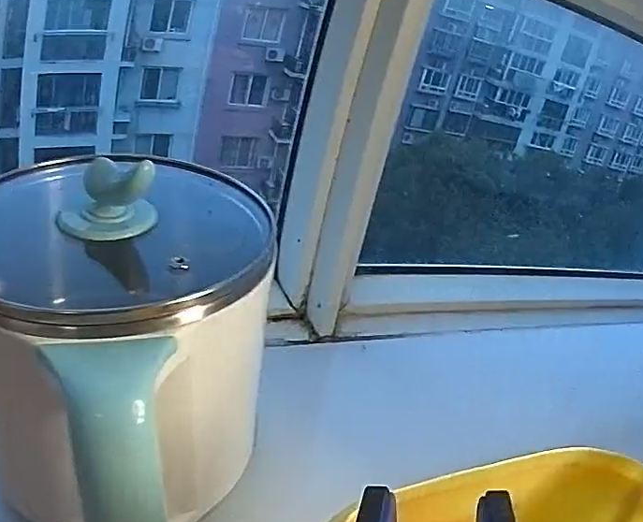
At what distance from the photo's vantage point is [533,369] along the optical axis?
0.489 m

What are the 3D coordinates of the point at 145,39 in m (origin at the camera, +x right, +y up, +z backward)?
(-0.125, 0.155, -0.368)

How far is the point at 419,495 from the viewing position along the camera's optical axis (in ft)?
0.521

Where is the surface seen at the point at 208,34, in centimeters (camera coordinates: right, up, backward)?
(-8.4, 16.0, -38.0)

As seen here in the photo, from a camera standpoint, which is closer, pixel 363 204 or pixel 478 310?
pixel 363 204

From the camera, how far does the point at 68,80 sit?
1.191ft

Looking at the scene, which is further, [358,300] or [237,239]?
[358,300]

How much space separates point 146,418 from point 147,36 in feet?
0.925

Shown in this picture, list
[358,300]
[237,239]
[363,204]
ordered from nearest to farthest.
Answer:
[237,239] < [363,204] < [358,300]

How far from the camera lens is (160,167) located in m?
0.321

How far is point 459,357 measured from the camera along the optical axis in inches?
18.99

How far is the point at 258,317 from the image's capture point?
26.3 cm

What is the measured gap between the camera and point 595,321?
1.972ft

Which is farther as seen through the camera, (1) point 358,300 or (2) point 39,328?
(1) point 358,300

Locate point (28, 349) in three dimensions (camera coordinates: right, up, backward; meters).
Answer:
(-0.108, -0.027, -0.189)

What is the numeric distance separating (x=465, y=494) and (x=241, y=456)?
0.158 metres

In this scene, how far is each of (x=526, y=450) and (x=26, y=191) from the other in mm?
369

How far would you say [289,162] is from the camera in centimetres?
44.8

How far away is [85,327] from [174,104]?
24.7 centimetres

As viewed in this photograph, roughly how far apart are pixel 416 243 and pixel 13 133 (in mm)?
359

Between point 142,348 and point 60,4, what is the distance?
0.886 ft

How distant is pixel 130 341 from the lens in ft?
0.656

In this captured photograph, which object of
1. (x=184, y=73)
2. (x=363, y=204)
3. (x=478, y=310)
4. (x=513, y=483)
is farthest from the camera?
(x=478, y=310)
